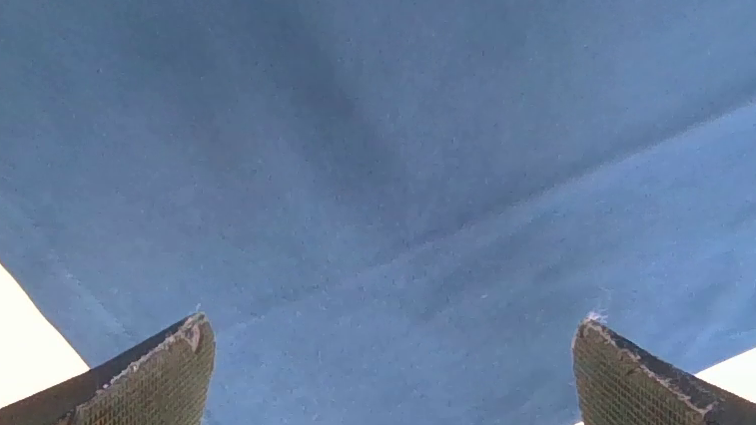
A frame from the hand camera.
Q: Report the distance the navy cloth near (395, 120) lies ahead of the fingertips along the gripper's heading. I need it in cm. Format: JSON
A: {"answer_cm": 8.8}
